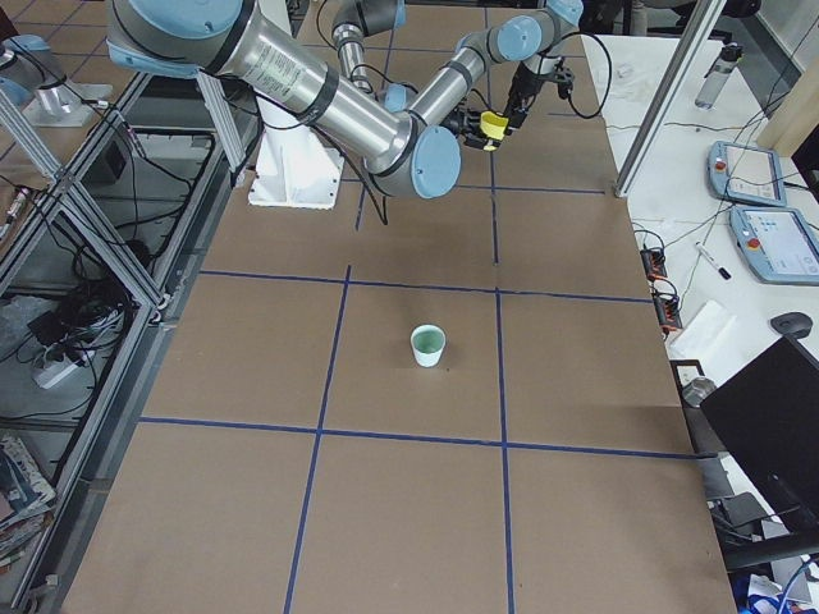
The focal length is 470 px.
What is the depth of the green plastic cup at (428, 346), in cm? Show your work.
Real size ~ 10.2 cm
Endpoints: (428, 324), (428, 367)
Apparent size = 367 - 324 = 43 px
Distance = focal length * real size / apparent size = 470 * 10.2 / 43 = 111.5 cm
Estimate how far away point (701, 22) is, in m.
1.019
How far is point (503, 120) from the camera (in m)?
1.210
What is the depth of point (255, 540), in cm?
90.2
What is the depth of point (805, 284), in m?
1.373
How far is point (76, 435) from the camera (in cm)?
175.6
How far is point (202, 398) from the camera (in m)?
1.064
